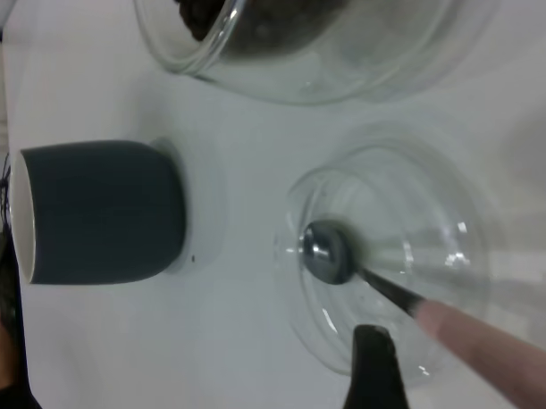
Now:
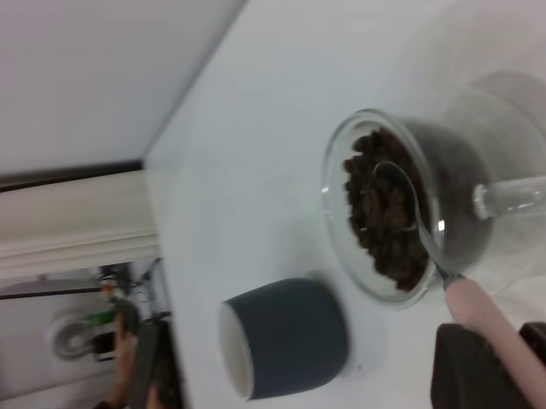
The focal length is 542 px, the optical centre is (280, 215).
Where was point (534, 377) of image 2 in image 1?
on the gripper
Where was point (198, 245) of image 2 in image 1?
[45, 125]
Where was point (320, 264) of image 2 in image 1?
[165, 128]
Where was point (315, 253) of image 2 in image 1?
[161, 114]
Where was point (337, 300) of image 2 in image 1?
[179, 173]
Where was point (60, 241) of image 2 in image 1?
out of view
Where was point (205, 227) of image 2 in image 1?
[52, 101]
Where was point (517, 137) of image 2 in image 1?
out of view
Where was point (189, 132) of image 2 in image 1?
out of view
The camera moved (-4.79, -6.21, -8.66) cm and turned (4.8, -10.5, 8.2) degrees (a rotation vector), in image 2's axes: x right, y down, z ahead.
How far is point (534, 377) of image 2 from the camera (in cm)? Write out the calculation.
Match in image 1: it moves with the camera, so can't triangulate
Estimated depth ≈ 10.9 cm
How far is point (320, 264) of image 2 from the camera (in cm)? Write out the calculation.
Match in image 1: (165, 128)
Lens distortion: small
Without the rotation = (165, 128) rotated by (-4.8, 10.5, -8.2) degrees = (259, 185)
Shift in y = 185 − 264 = -79 px
Pixels from centre = 185 − 215 = -30 px
Depth = (focal length × move down − pixels from centre × move ahead) / shift = (542 × (-6.21) − (-30) × (-8.66)) / (-79) = (-3365.82 − 259.8) / (-79) = -3625.62 / (-79) = 45.9 cm
